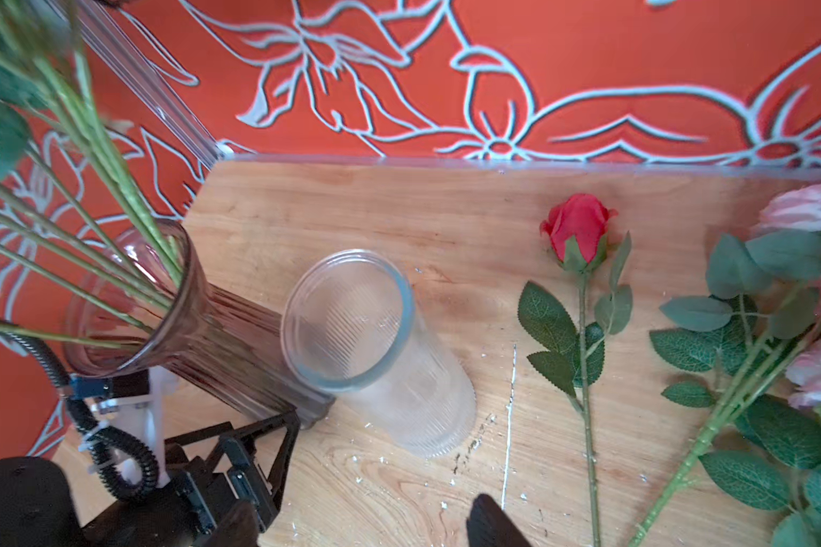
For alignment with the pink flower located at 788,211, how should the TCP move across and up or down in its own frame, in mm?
Right 304 millimeters, up 31 millimeters
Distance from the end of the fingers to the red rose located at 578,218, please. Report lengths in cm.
Approx. 30.3 centimeters
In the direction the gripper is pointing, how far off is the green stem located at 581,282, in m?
Approx. 0.232 meters
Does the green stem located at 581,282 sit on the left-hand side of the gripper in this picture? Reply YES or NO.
NO
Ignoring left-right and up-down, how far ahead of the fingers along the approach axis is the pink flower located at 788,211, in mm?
Approx. 192 millimeters
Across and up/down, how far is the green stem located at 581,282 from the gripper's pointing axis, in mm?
Right 197 millimeters, down 37 millimeters
